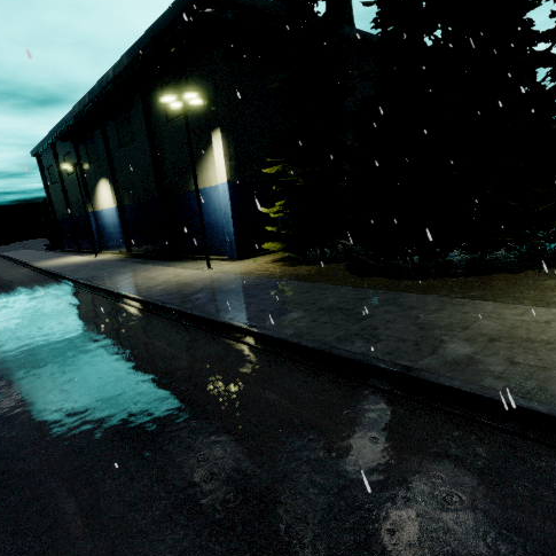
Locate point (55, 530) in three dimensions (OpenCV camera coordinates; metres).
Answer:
(-2.82, 3.21, 4.23)

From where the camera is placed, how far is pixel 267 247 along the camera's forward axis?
2332 centimetres

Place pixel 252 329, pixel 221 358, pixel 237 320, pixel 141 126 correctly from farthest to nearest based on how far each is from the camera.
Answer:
pixel 141 126
pixel 237 320
pixel 252 329
pixel 221 358

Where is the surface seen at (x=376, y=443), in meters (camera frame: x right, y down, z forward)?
(1.49, 2.52, 5.42)

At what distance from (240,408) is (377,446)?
261 centimetres

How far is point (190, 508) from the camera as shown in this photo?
4.42m

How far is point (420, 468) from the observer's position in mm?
4825

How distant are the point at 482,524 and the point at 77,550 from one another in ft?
15.2

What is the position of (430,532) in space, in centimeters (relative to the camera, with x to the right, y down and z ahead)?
(167, 280, 385)

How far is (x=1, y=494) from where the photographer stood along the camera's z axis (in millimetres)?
4935

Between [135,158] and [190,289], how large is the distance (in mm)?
22832

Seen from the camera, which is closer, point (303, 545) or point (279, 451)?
point (303, 545)

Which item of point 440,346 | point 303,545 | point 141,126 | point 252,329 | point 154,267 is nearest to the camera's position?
point 303,545

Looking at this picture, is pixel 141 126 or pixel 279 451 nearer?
pixel 279 451

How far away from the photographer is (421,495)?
436 cm

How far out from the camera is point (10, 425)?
22.4 ft

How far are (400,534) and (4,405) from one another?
27.8ft

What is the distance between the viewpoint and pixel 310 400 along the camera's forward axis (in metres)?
6.79

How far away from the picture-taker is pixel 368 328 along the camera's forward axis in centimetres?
956

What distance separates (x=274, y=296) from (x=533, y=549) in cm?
1095

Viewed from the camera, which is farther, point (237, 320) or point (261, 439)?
point (237, 320)

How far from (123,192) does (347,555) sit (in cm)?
4029

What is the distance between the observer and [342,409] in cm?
639
